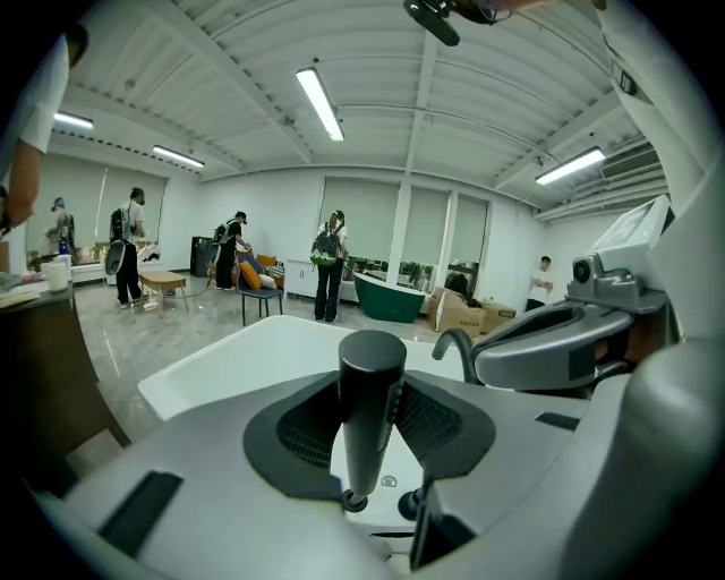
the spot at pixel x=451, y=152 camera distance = 212.4 cm
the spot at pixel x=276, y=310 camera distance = 232.1 cm
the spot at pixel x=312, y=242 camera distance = 326.0 cm
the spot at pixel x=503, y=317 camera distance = 243.6 cm
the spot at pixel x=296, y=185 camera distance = 311.9 cm
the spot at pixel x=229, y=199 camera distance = 329.1 cm
